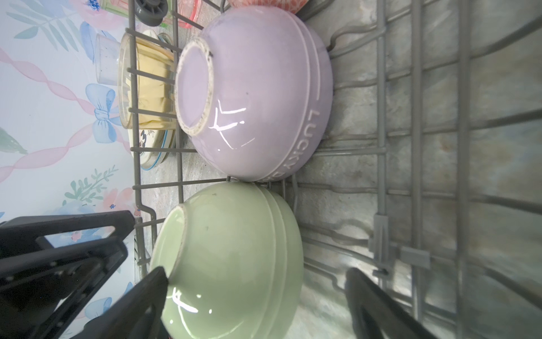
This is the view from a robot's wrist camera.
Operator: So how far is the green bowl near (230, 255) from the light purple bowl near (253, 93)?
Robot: approximately 7.7 cm
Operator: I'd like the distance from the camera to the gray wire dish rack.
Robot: approximately 10.3 cm
